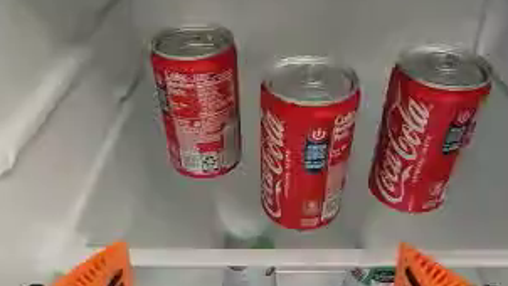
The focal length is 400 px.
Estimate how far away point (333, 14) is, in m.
0.421
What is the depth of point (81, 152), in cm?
31.0
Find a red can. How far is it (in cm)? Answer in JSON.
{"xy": [439, 84], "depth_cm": 22.4}
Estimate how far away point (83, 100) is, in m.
0.312
